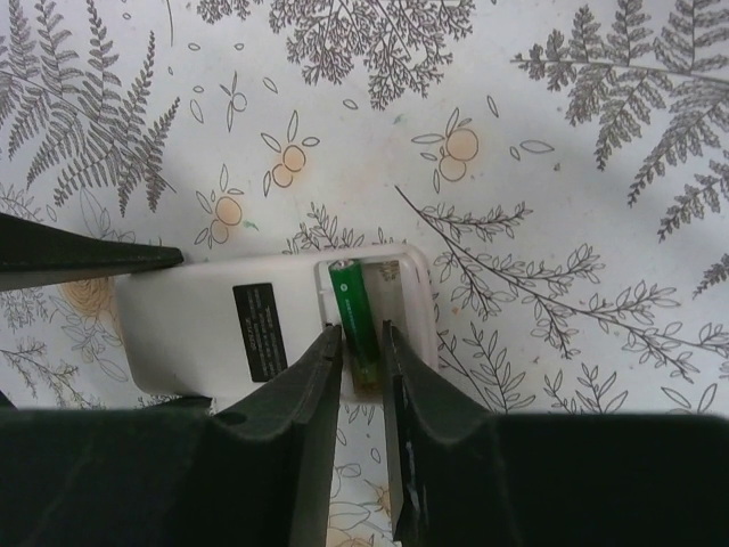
Question: Now find how far the green battery seen at <354, 313> is from the remote seen at <218, 325>. [mm] Answer in a sentence.
Answer: The distance is about 57 mm.

Question: whether the point at <671, 48> is farther from the viewer than the remote seen at <218, 325>
Answer: no

Question: Kindly provide the distance between the point at <682, 116> and the point at <551, 302>. [mm] Answer in a sentence.
Answer: My estimate is 60 mm.

Question: Estimate depth: the green battery seen at <354, 313>. [mm] Tell me briefly.
Answer: 147 mm.

Question: Compute the depth of the point at <551, 302> in camera coordinates. [mm] Answer in a sentence.
Answer: The point at <551, 302> sits about 138 mm away.

Question: From where this photo was taken, how far away is the point at <578, 193>, in mm? Tell me briefly.
Answer: Approximately 129 mm.

Question: What margin of depth does the point at <375, 305> have over the point at <550, 123>, in mm? Tell me briefly.
Answer: 24 mm more distance.

Question: The point at <518, 258> — depth, in mm? Tell me briefly.
Answer: Roughly 139 mm from the viewpoint.

